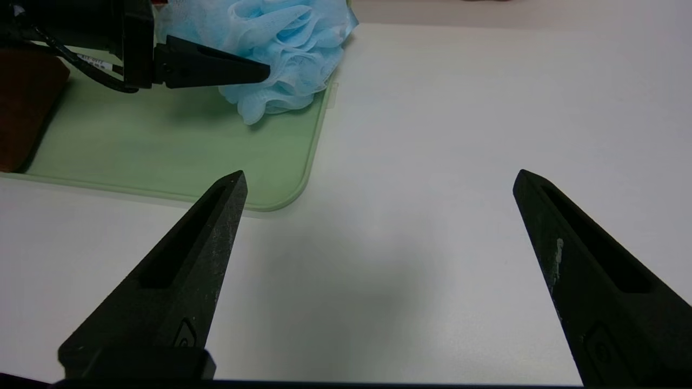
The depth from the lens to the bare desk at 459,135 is 0.291 m.
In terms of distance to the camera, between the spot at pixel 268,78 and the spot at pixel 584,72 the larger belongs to the spot at pixel 584,72.
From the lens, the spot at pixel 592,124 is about 0.285 m away.
